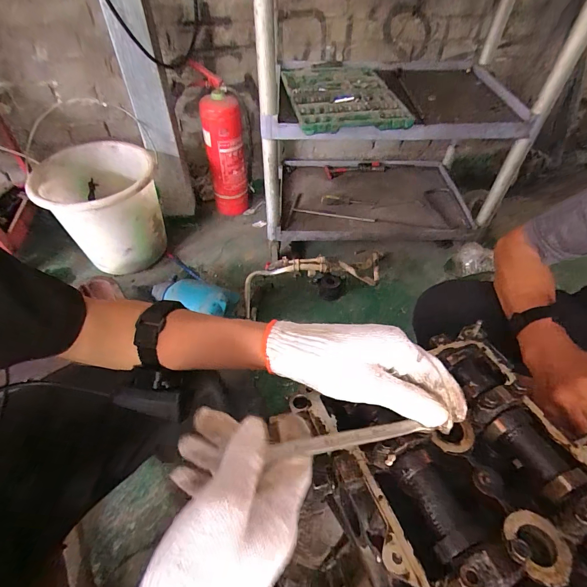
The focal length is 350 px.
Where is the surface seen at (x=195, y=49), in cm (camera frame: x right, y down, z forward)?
(-28.3, -70.9, 100.3)

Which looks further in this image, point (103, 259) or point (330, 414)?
point (103, 259)

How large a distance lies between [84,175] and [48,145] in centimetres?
26.5

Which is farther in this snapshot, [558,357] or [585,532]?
[558,357]

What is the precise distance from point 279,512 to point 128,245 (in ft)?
3.221

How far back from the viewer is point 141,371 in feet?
1.050

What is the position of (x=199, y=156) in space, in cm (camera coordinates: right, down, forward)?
(-34.1, -49.6, 125.1)

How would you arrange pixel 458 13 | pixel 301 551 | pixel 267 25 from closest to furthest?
pixel 301 551 < pixel 267 25 < pixel 458 13

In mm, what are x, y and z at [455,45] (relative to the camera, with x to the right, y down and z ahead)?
(535, -815, 1138)

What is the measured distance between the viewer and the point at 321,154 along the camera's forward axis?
137.6cm

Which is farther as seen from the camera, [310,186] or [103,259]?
[310,186]

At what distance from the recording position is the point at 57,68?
100.8 cm

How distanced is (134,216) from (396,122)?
729 mm

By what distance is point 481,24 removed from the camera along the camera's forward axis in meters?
1.147

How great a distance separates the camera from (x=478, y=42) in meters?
1.186

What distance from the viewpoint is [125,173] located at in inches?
41.26

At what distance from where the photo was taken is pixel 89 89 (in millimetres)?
1053

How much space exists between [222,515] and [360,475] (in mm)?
129

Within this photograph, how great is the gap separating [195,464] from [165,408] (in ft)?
0.293

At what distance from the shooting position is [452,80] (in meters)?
1.014

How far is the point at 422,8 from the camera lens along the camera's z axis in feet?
3.334

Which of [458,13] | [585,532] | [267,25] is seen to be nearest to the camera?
[585,532]

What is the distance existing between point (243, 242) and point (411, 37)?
862mm
